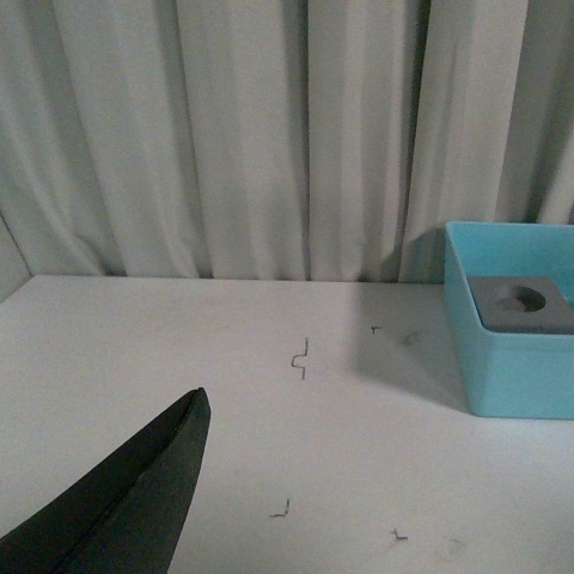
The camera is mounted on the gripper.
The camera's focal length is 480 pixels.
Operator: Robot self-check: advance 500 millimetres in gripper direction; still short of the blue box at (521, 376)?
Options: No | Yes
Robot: No
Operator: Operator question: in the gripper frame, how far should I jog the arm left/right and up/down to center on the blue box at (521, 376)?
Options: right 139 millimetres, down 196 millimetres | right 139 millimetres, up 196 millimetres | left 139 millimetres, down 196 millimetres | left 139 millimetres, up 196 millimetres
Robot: right 139 millimetres, down 196 millimetres
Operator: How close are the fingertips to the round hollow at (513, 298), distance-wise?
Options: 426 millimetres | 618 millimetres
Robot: 426 millimetres
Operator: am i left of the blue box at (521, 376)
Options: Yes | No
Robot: Yes
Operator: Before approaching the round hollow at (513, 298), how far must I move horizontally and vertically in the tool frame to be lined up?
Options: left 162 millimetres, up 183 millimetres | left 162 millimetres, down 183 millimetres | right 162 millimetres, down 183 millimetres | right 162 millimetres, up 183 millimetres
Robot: right 162 millimetres, down 183 millimetres
